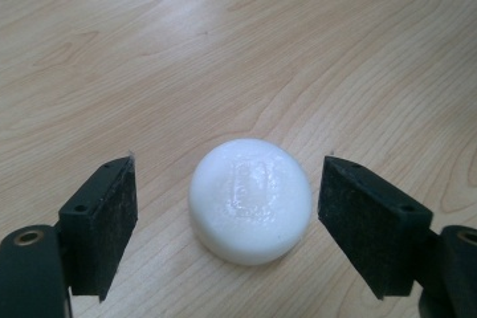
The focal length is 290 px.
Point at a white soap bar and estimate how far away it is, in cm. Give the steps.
Location: (249, 187)
Edge pixels: (249, 139), (249, 264)
Size in the image = 264 - 139 = 125 px
Physical size ≈ 6.4 cm
Depth = focal length * physical size / size in the image = 290 * 6.4 / 125 = 14.8 cm
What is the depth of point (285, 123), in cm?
20.4
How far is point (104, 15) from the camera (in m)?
0.26
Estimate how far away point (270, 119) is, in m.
0.21
